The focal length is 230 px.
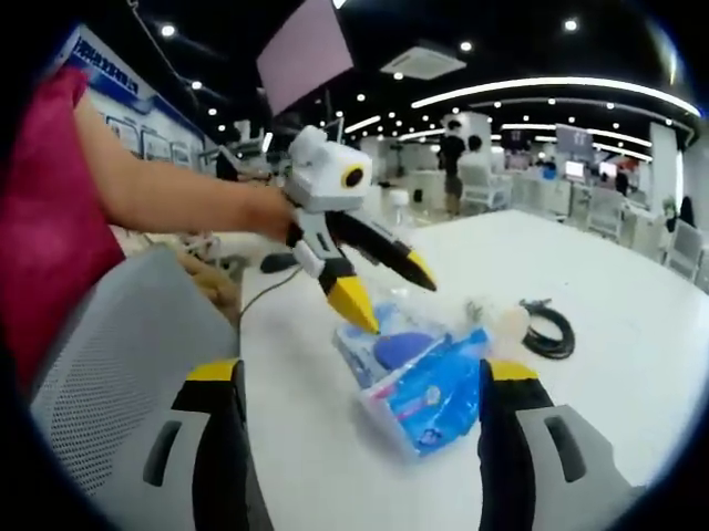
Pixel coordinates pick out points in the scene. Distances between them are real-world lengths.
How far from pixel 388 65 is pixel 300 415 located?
3.764 metres

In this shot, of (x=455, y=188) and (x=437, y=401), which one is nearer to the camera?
(x=437, y=401)

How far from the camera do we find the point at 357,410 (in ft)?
0.677

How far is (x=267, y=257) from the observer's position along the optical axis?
0.574 metres

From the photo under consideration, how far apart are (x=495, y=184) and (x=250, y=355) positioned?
314.1 centimetres

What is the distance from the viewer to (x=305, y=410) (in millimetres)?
208

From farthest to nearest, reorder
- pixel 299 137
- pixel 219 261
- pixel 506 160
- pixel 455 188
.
pixel 455 188, pixel 506 160, pixel 219 261, pixel 299 137

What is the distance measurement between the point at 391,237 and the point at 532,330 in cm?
23.8

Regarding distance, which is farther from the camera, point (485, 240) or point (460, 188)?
point (460, 188)

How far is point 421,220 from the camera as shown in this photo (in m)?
3.733

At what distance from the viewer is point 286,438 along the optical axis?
174mm

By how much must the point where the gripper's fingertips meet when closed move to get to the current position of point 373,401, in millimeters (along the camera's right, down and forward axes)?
(3, 80, 70)

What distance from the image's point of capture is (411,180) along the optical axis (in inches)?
200.25

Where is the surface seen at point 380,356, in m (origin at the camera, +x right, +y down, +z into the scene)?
(0.026, 0.117, 0.267)

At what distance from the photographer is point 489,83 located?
2.918 meters

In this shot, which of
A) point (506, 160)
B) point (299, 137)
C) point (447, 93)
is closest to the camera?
point (299, 137)

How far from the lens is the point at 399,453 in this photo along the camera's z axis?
0.512 feet

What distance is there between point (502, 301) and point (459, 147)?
3485 mm

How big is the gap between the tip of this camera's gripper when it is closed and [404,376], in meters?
0.115

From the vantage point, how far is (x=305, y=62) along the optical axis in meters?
0.559

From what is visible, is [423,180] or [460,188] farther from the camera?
[423,180]

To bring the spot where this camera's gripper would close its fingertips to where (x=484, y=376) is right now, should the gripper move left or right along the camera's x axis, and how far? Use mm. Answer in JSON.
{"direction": "right", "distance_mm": 47}

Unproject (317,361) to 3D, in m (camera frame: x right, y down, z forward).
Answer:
(-0.054, 0.129, 0.279)

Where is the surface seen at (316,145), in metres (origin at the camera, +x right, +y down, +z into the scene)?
(-0.040, -0.108, 0.200)

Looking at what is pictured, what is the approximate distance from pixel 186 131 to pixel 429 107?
506.0 centimetres

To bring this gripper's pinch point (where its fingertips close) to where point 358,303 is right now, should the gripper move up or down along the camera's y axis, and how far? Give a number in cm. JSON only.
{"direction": "up", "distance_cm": 2.4}

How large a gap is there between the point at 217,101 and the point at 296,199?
4656mm
